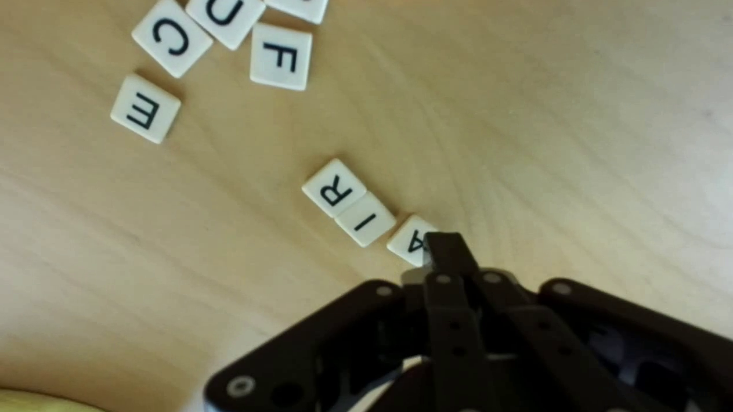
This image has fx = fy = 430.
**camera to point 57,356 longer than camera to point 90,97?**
Yep

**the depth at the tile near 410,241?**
Roughly 7.0 inches

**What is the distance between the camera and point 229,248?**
Roughly 7.1 inches

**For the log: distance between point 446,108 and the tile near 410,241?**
Roughly 2.2 inches

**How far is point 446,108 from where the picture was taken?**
Roughly 6.1 inches

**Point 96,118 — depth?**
Roughly 6.1 inches

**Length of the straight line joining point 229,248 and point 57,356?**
Roughly 4.4 inches

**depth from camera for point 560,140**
Roughly 6.4 inches

